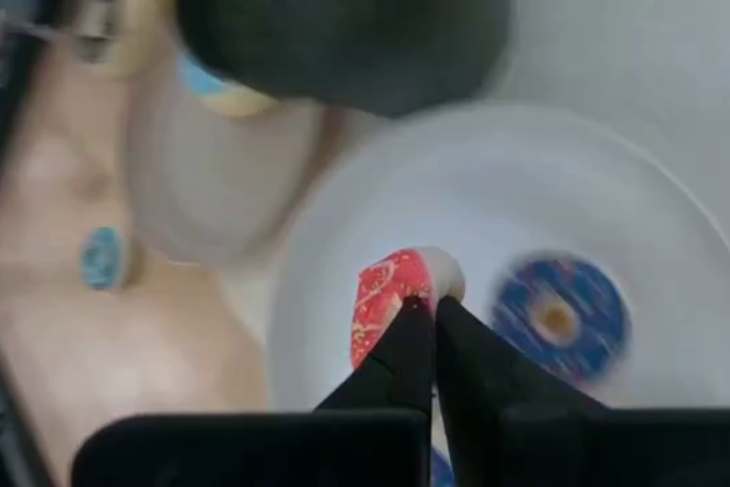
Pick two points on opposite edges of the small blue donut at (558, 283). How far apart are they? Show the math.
Real span: about 4.3 cm
Edge pixels: (512, 272), (616, 355)
Span in pixels = sqrt((616 - 512)^2 + (355 - 272)^2) = 133 px
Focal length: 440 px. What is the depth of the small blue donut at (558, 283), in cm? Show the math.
Depth = focal length * real span / span in pixels = 440 * 4.3 / 133 = 14.2 cm
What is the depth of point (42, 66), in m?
0.446
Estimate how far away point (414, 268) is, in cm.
11.0
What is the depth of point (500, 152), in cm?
18.1
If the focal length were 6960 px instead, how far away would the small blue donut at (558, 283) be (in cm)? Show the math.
Depth = focal length * real span / span in pixels = 6960 * 4.3 / 133 = 225.0 cm
